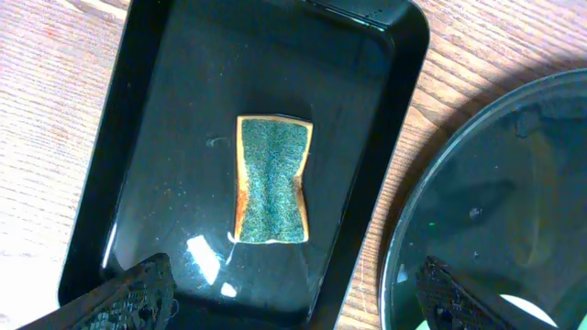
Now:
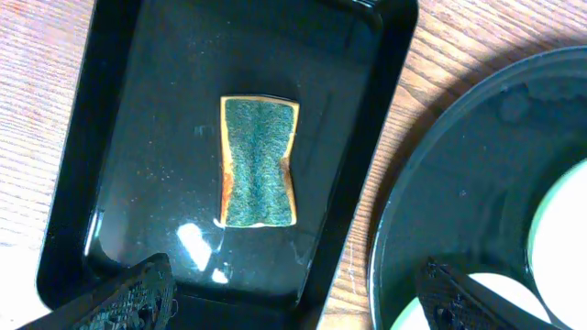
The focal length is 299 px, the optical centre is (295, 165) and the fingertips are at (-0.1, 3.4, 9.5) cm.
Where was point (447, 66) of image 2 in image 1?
[457, 86]
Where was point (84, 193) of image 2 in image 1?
[105, 207]
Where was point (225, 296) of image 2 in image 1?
[233, 311]
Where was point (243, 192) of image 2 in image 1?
[257, 209]
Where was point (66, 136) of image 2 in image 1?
[92, 152]
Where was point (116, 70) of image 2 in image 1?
[139, 90]
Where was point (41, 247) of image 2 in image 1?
[64, 257]
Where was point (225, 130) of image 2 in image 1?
[241, 149]
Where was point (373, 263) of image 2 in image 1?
[385, 281]
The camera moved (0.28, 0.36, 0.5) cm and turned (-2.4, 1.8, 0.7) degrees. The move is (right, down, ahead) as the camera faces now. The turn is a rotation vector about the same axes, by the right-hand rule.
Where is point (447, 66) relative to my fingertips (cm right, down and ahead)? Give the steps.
Same point in image 1: (457, 86)
Lens distortion: small
Corrected for the turn = (457, 86) rotated by (2.4, -1.8, -0.7) degrees = (446, 72)
Parallax in y = 72 - 66 = 6 px, too small to triangulate
Depth by eye ~ 24.3 cm
Right of the camera ~ 12.5 cm
Down from the camera ~ -8.2 cm
From the fingertips = (right, down, depth) - fingertips = (12.5, -8.2, 24.3) - (-0.1, 3.4, 9.5) = (12.6, -11.6, 14.8) cm
Is that point where the fingertips would close? no
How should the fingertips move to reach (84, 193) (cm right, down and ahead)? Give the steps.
Same point in image 1: (105, 207)
Lens distortion: small
Corrected for the turn = (105, 207) rotated by (2.4, -1.8, -0.7) degrees = (93, 197)
Parallax in x = 93 - 84 = 9 px, too small to triangulate
Depth by eye ~ 20.5 cm
Right of the camera ~ -14.6 cm
Down from the camera ~ 2.0 cm
From the fingertips = (right, down, depth) - fingertips = (-14.6, 2.0, 20.5) - (-0.1, 3.4, 9.5) = (-14.5, -1.4, 11.0) cm
Is that point where the fingertips would close? no
